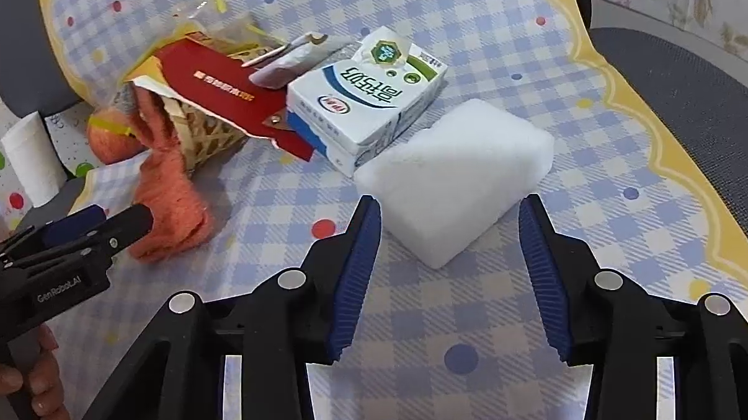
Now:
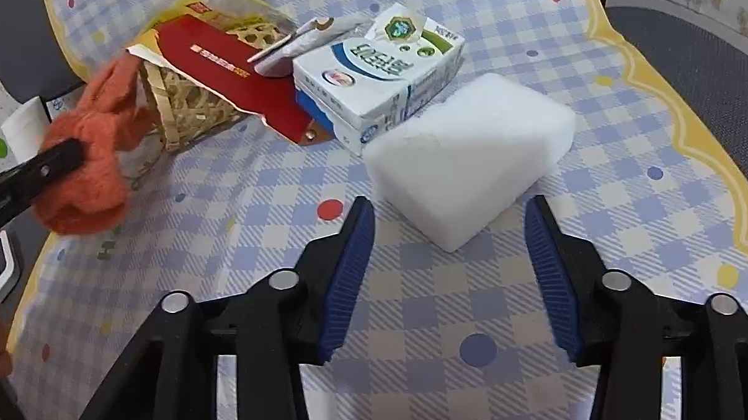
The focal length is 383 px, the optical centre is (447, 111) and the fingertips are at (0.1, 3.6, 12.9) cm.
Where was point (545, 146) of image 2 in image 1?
[526, 168]
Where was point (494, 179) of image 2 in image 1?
[478, 199]
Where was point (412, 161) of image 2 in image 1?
[401, 182]
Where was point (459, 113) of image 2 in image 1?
[445, 136]
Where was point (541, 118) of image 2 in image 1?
[523, 141]
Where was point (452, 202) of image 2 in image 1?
[439, 221]
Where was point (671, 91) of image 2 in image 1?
[649, 113]
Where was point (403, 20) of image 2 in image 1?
[388, 44]
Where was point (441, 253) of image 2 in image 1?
[428, 270]
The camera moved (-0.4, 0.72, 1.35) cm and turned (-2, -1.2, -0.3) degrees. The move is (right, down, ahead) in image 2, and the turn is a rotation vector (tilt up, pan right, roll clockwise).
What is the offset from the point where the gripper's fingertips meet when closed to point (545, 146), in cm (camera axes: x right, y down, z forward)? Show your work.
In image 1: (526, 168)
Lens distortion: too large to triangulate
Depth ≈ 19.6 cm
Right of the camera ≈ 5.2 cm
Down from the camera ≈ 1.9 cm
Offset = (right, down, depth) − fingertips = (5.2, 1.9, 19.6) − (0.1, 3.6, 12.9) = (5.1, -1.7, 6.7) cm
Between the fingers? no
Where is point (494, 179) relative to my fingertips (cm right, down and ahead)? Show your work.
In image 1: (478, 199)
Lens distortion: small
Corrected for the turn = (478, 199) rotated by (2, 1.2, 0.3) degrees = (485, 185)
Parallax in x = 485 − 494 = -9 px, too small to triangulate
Depth ≈ 18.2 cm
Right of the camera = (x − centre x) × depth / focal length = (494 − 447) × 18.2 / 383 = 2.2 cm
Down from the camera = (y − centre y) × depth / focal length = (179 − 111) × 18.2 / 383 = 3.2 cm
Offset = (right, down, depth) − fingertips = (2.2, 3.2, 18.2) − (0.1, 3.6, 12.9) = (2.1, -0.4, 5.3) cm
Between the fingers? no
